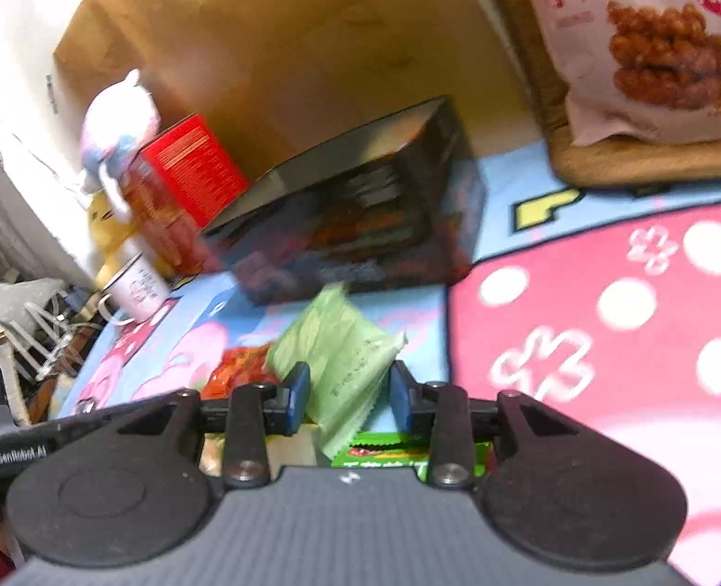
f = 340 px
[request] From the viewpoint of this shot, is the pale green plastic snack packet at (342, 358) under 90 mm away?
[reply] no
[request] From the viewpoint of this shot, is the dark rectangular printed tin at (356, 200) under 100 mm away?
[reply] no
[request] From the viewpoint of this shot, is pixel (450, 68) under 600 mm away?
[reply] yes
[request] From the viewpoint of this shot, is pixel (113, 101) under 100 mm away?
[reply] no
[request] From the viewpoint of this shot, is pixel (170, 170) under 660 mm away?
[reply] yes
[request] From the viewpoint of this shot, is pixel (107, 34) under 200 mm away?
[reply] no
